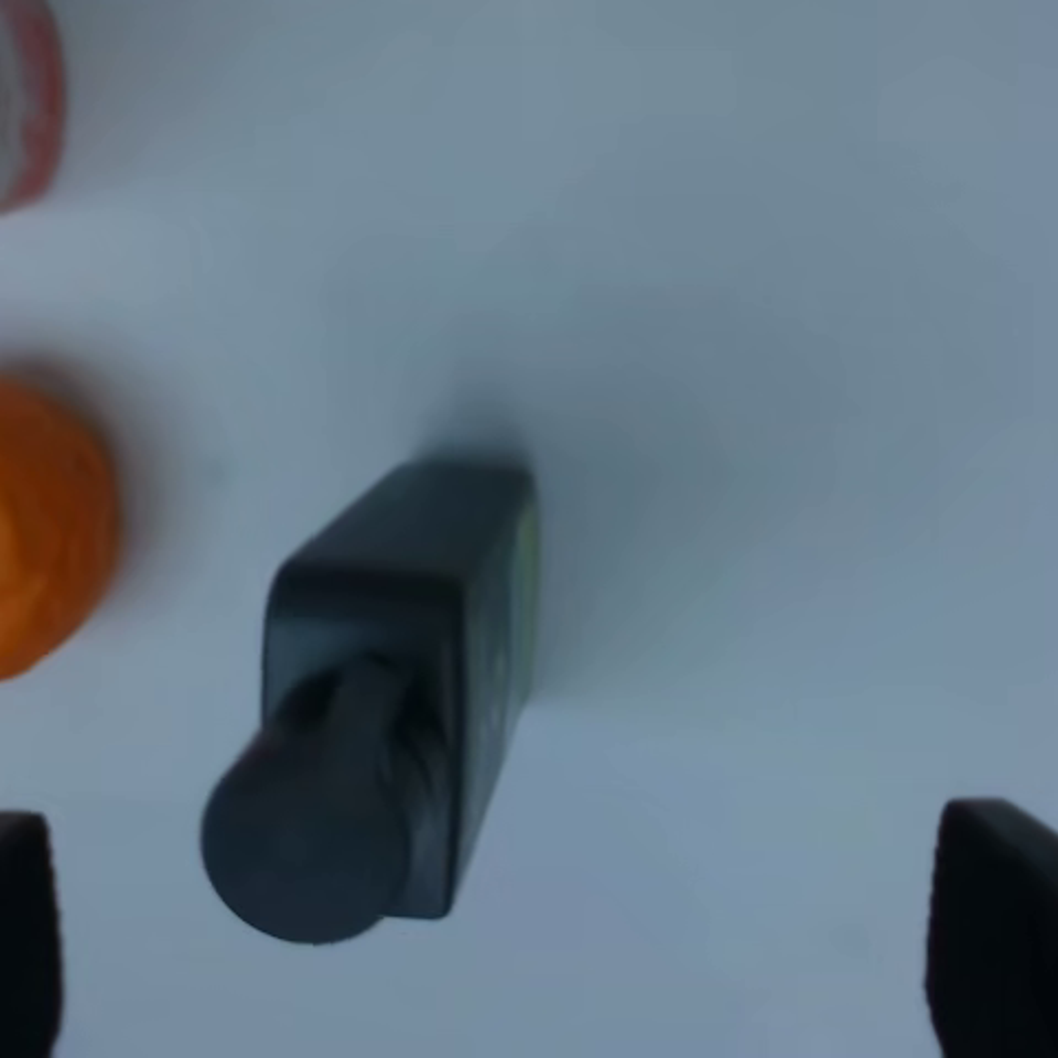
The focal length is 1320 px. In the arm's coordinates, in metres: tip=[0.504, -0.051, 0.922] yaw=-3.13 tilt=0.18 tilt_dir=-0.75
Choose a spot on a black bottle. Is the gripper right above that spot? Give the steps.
Black bottle: at (378, 706)
Spot straight below the gripper: (576, 444)
Error right in the image: about -0.025 m
Error up in the image: about -0.015 m
Image right, in the arm's axes = (cos(yaw), sin(yaw)) = (cos(-3.13), sin(-3.13)) = (-1.000, -0.012)
Image up, in the arm's axes = (-sin(yaw), cos(yaw)) = (0.012, -1.000)
Move = error right * image right + error up * image up = -0.025 * (-1.000, -0.012) + (-0.015) * (0.012, -1.000) = (0.025, 0.015) m
Goal = tip + move = (0.504, -0.051) + (0.025, 0.015) = (0.529, -0.036) m
Length of the move = sqrt(0.025^2 + 0.015^2) = 0.029 m
Lined up (within 0.02 m)? 0.029 >= 0.02, so no
